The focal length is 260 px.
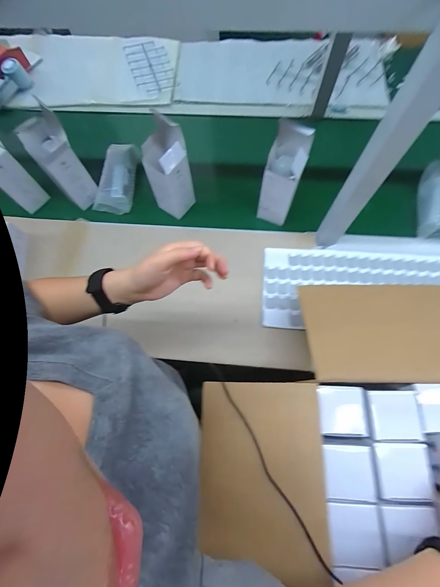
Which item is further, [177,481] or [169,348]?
[169,348]

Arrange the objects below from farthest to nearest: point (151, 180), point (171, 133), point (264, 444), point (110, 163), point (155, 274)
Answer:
point (110, 163), point (151, 180), point (171, 133), point (264, 444), point (155, 274)

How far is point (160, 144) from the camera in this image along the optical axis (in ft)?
1.736

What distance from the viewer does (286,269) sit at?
62.2 cm

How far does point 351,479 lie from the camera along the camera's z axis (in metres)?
0.397

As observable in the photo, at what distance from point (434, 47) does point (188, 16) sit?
11.53 inches

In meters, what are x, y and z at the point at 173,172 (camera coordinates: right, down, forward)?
(-0.106, -0.275, 0.588)

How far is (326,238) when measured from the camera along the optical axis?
24.48 inches

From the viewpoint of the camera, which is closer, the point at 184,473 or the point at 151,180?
the point at 184,473

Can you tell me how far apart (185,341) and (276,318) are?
0.211 metres

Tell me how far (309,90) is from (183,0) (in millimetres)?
672

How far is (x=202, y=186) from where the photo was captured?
28.15 inches

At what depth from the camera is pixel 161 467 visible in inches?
8.53

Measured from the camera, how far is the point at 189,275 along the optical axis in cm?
34.9

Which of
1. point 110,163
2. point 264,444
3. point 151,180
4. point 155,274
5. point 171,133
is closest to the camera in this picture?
point 155,274

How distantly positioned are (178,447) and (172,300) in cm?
37.9

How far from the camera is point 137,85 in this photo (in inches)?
32.96

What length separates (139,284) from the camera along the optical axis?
0.314 metres

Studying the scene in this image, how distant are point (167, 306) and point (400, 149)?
1.660 ft

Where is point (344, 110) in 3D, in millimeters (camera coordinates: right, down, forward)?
(384, -561, 797)

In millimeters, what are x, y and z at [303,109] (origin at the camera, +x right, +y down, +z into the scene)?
(263, -582, 821)

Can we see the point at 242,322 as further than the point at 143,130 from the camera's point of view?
No

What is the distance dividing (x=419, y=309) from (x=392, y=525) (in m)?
0.329
